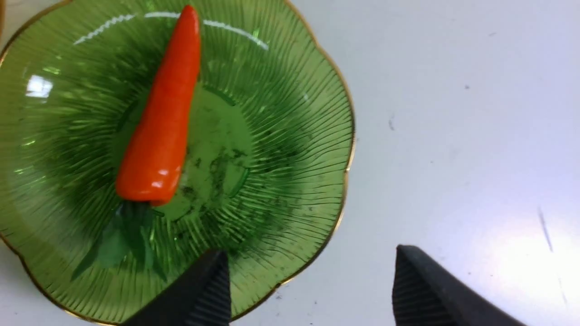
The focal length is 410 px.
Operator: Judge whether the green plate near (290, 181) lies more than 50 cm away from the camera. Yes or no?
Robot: no
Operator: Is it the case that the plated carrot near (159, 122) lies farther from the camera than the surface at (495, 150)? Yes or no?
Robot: no
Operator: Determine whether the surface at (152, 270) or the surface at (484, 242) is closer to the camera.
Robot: The surface at (152, 270) and the surface at (484, 242) differ in depth, and the closer of them is the surface at (152, 270).
